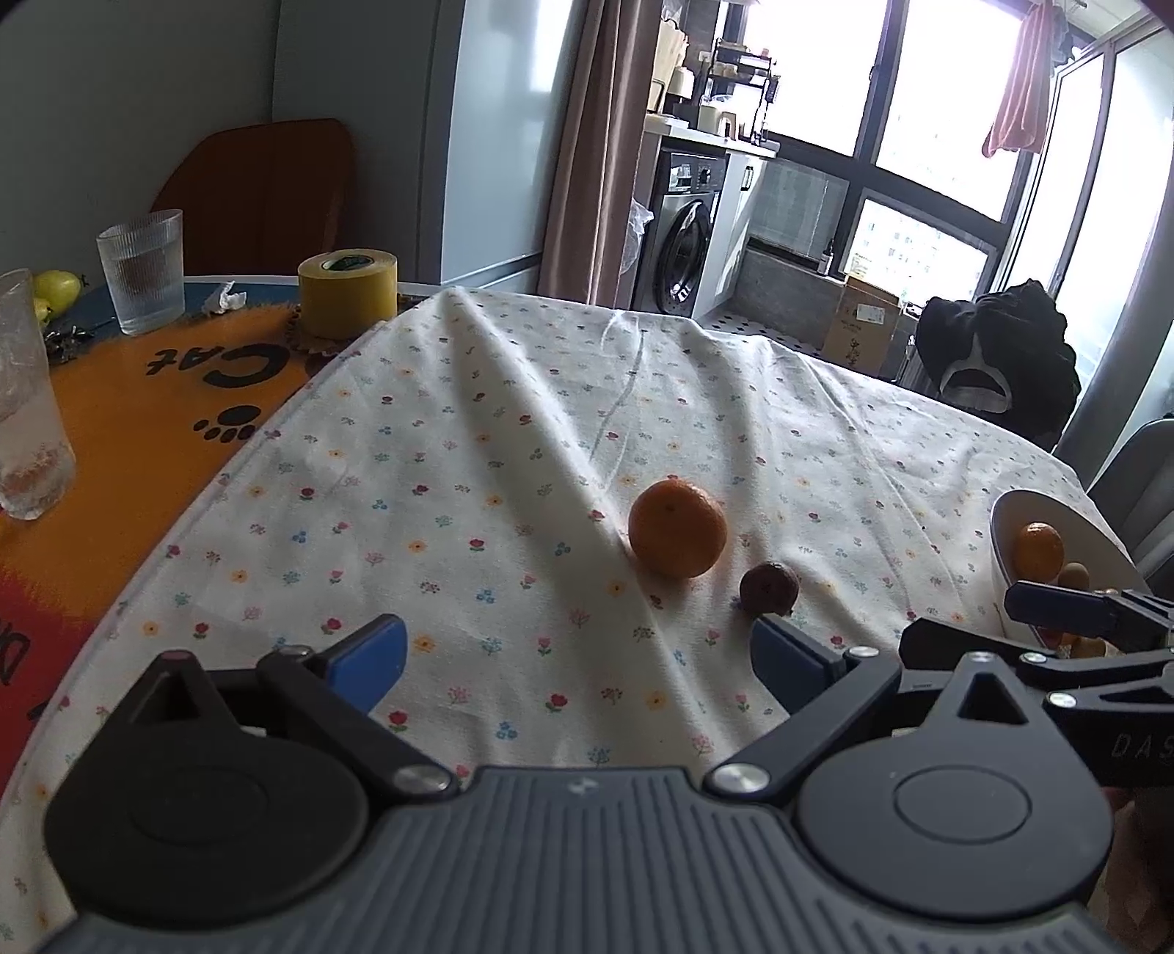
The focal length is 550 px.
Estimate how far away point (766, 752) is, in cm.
6.5
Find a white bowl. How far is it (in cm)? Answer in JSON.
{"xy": [1017, 508], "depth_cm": 27.4}
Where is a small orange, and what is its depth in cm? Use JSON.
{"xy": [674, 521], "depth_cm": 22.4}
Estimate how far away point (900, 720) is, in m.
0.079
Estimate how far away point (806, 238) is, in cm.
242.7
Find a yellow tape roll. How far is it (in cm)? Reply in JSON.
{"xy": [348, 289], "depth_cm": 35.4}
